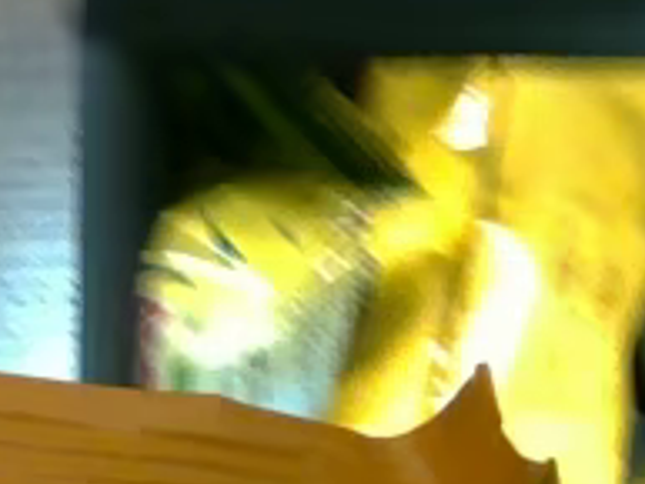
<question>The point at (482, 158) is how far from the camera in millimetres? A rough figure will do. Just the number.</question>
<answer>160</answer>
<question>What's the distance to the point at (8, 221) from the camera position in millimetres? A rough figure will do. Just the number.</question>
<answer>177</answer>
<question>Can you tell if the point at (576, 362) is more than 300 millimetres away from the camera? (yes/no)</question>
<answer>No.</answer>
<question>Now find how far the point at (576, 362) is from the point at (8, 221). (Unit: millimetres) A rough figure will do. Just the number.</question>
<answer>93</answer>
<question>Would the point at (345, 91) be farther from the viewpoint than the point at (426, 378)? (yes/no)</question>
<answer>No.</answer>
